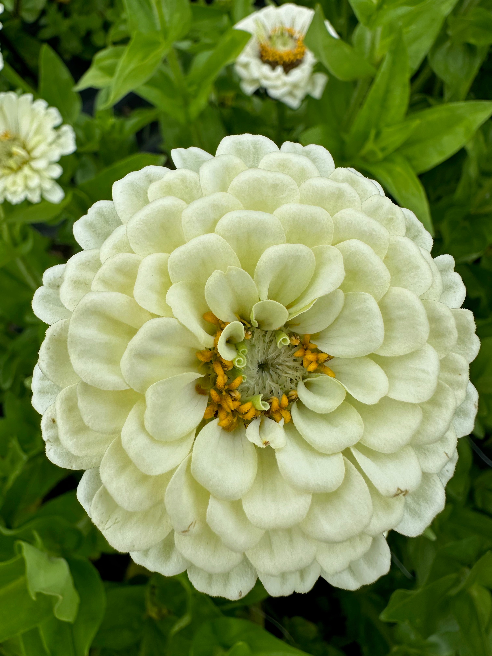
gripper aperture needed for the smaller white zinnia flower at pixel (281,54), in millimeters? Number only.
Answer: 45
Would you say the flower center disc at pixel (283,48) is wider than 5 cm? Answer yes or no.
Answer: No.
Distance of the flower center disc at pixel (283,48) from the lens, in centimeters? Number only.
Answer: 34.4
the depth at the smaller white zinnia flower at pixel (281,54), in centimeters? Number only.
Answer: 34.1
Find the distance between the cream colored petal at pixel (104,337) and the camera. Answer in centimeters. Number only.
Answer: 20.1
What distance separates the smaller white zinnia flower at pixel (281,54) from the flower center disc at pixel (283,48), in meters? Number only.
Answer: 0.005
